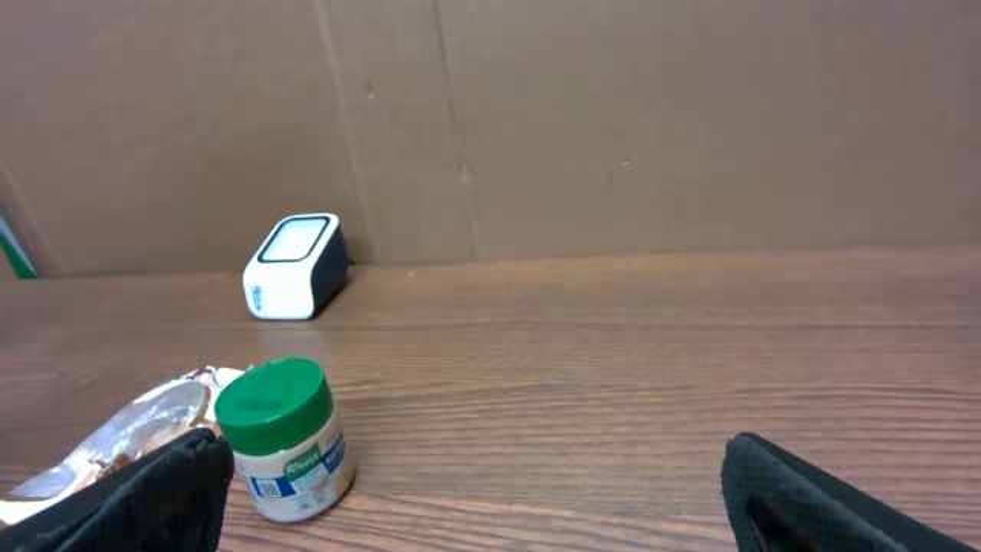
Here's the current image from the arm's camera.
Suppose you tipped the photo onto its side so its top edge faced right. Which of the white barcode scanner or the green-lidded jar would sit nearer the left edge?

the green-lidded jar

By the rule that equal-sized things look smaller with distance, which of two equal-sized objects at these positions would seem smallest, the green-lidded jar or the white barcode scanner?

the white barcode scanner

